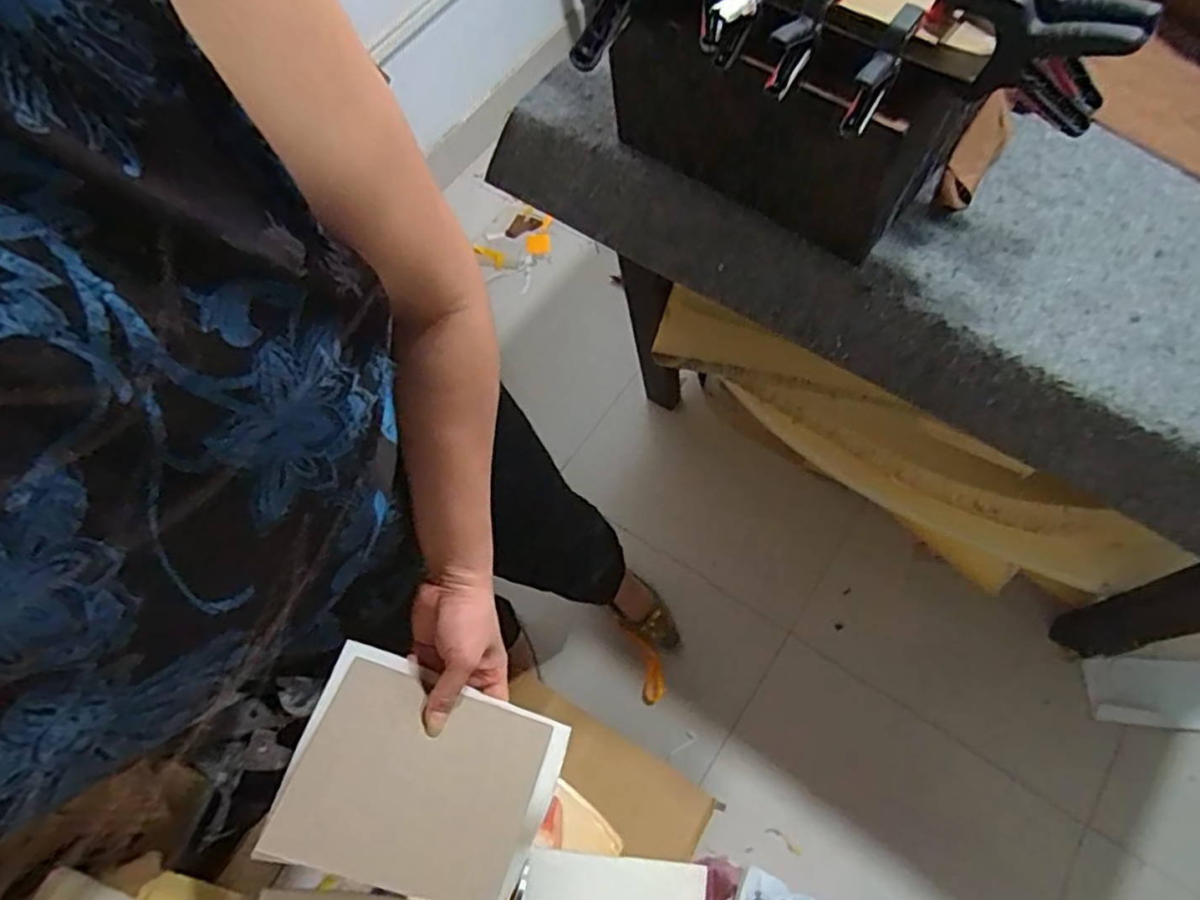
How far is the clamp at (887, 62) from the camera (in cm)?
56.4
